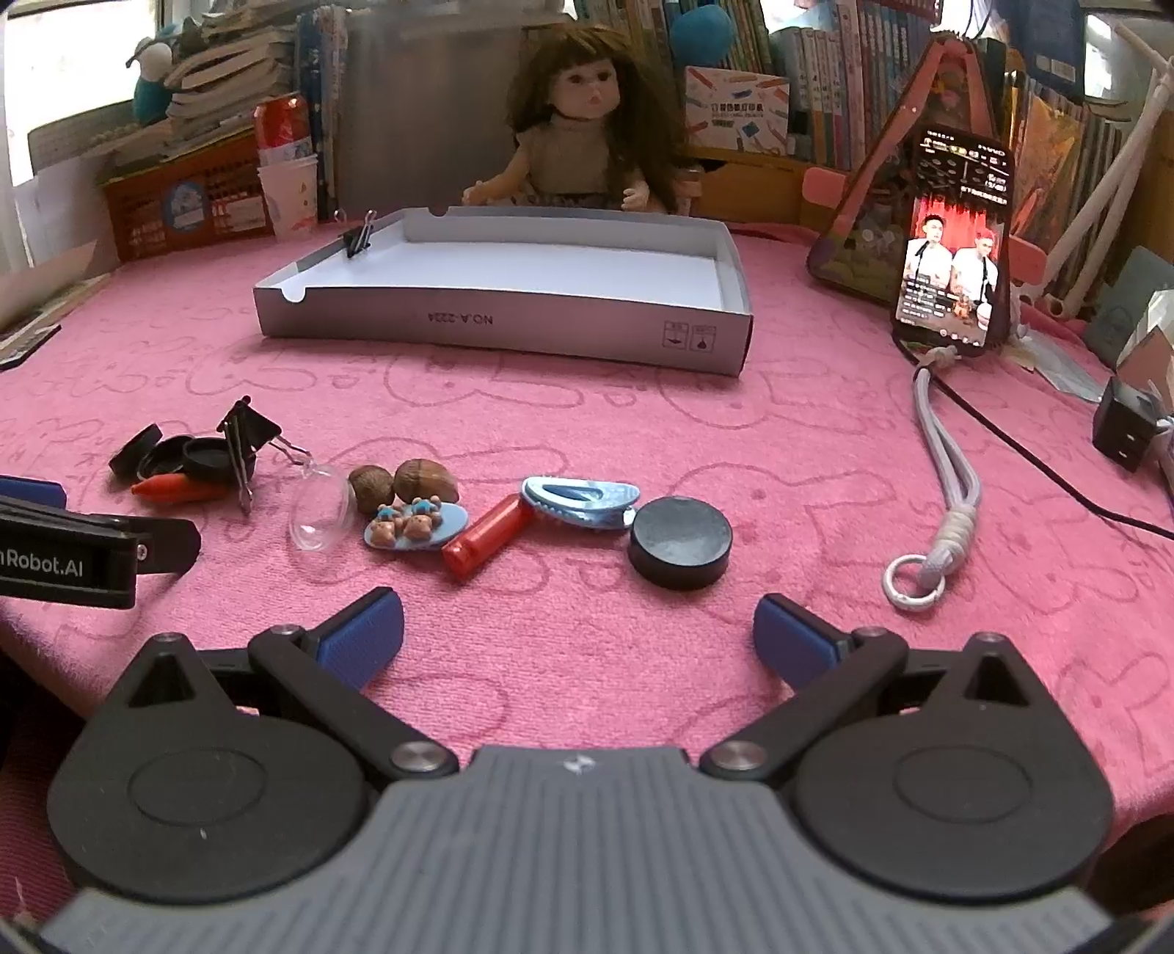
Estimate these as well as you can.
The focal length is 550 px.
Which is nearer to us in this shot, the grey lanyard or the phone?
a: the grey lanyard
b: the phone
a
Which is nearer to us in this shot, the bear charm or the small binder clip at (360, 235)?
a: the bear charm
b: the small binder clip
a
Which is nearer to us in this shot, the red tube or the doll?
a: the red tube
b: the doll
a
The black puck width?
a: 16 mm
b: 32 mm
b
